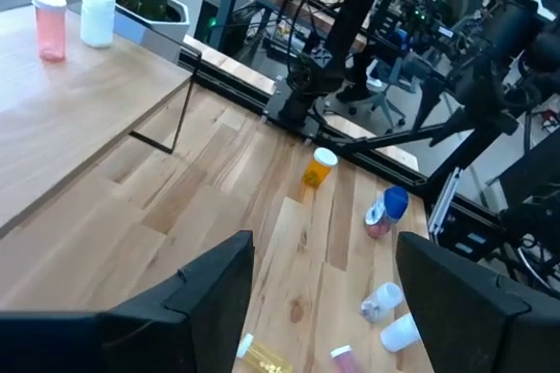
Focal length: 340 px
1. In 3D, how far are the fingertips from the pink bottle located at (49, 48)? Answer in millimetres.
Around 398 mm
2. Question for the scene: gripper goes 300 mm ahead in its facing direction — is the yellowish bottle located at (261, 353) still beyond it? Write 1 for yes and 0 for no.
0
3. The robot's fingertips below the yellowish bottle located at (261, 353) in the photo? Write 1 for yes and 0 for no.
0
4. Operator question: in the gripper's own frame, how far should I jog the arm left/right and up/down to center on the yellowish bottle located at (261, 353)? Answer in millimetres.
58 mm left, 259 mm down
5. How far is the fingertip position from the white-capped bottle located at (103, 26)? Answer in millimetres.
Around 431 mm
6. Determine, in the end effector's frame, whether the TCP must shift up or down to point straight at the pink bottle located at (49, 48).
Up
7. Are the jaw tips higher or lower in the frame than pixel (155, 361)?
Higher
